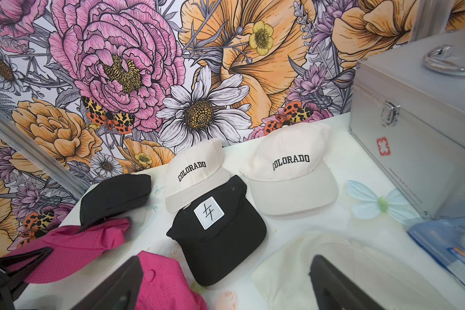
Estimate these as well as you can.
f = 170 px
Question: What left-right shift would put the TCP in line with the patched black cap located at (218, 242)?
Answer: 1.6 cm to the left

